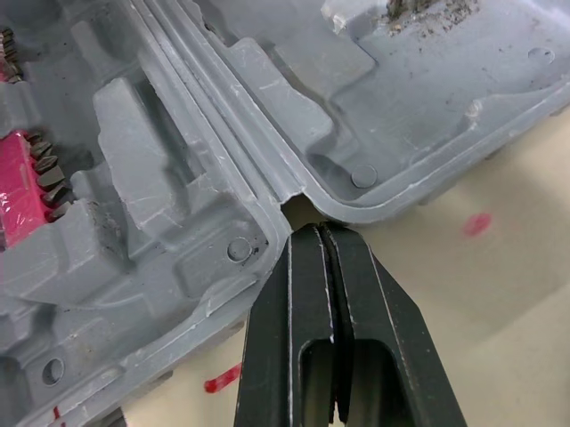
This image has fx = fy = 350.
How distant is the spot at (142, 215) from the spot at (242, 238)? I need it in cm. Tell me briefly. ~3.2 cm
Which object lies further away from the lens, the spot at (390, 72) or the spot at (492, 322)? Tell me briefly. The spot at (390, 72).
The spot at (242, 238) — depth? I need it in cm. Tell me briefly. About 11.4 cm.
What is the true 3D distance from the spot at (490, 265) to the spot at (390, 72)? I need it in cm. Tell me briefly. About 7.5 cm, straight-line.
Range to the spot at (516, 405)? I need it in cm. Tell me briefly. It's roughly 9.7 cm from the lens.
Roughly how far is the spot at (308, 219) from the spot at (492, 322) in the actual scene? I need it in cm. Tell me briefly. Somewhere around 6.5 cm.
camera to the spot at (142, 215) distance pls
I need it in cm. Tell me briefly. Approximately 10.9 cm.
What is the distance between the camera and the spot at (308, 219)? I need it in cm. Tell me briefly. The spot at (308, 219) sits about 10.1 cm away.
